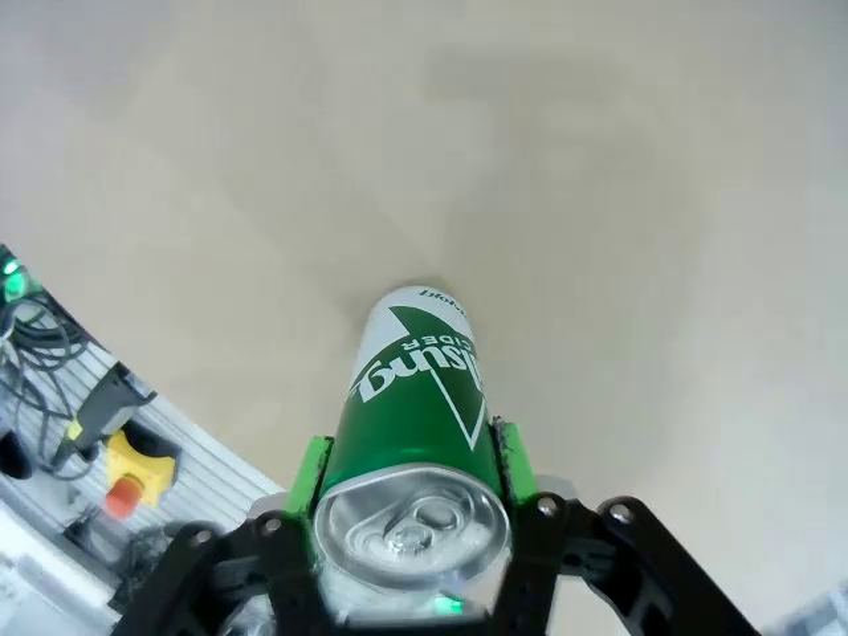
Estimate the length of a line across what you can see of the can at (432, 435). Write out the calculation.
Physical size ≈ 4.4 cm
Opposite edges: (330, 455), (488, 425)
Apparent size = √((488 - 330)² + (455 - 425)²) = 161 px
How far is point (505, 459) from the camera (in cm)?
12.3
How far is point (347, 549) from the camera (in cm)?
11.1
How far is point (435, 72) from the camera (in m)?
0.192
